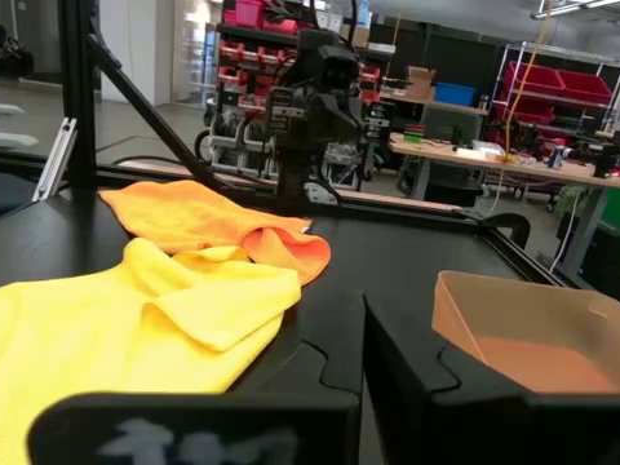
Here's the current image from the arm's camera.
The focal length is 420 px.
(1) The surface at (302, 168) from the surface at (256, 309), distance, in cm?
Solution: 37.0 centimeters
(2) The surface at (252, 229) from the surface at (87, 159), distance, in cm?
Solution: 35.4 centimeters
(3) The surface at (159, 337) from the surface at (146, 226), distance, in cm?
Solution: 24.4 centimeters
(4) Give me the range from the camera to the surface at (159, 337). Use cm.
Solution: 35.0 centimeters
